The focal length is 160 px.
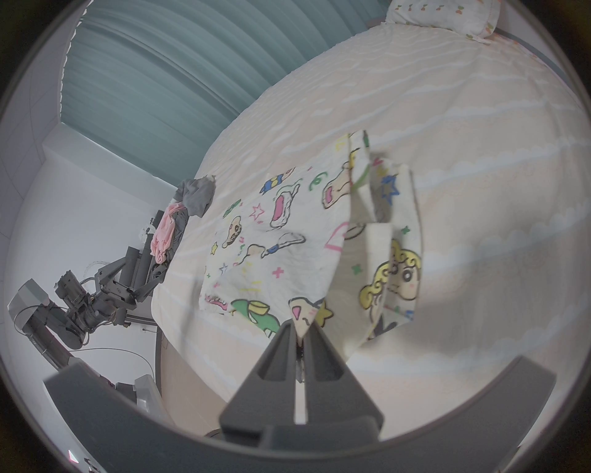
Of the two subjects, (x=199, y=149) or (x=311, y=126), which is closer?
(x=311, y=126)

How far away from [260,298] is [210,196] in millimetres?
510

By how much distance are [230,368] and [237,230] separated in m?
0.199

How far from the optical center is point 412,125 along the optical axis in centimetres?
13.8

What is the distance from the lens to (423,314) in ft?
0.293

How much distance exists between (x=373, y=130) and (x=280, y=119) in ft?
1.068

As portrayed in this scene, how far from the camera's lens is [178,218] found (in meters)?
0.631

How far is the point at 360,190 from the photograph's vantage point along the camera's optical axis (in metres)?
0.106

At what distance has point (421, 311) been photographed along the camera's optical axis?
3.58 inches

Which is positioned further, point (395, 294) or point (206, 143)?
point (206, 143)

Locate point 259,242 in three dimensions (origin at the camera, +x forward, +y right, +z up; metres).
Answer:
(0.155, -0.036, -0.006)

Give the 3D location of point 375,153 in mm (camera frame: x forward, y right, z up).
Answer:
(160, 93, 96)

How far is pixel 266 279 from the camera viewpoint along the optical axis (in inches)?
4.10

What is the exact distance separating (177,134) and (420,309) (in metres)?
2.214

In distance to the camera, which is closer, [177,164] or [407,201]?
[407,201]

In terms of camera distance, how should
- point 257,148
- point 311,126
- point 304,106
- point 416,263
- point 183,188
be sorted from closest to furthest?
point 416,263 < point 311,126 < point 304,106 < point 257,148 < point 183,188

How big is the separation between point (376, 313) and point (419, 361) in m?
0.052

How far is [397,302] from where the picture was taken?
0.101 meters

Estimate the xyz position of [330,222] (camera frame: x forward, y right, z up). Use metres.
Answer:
(0.105, 0.023, 0.010)

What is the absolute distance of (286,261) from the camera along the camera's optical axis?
0.345 feet

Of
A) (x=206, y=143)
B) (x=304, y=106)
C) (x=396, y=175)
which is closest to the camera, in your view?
(x=396, y=175)

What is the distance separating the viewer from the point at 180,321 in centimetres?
34.3

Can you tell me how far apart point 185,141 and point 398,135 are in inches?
83.55
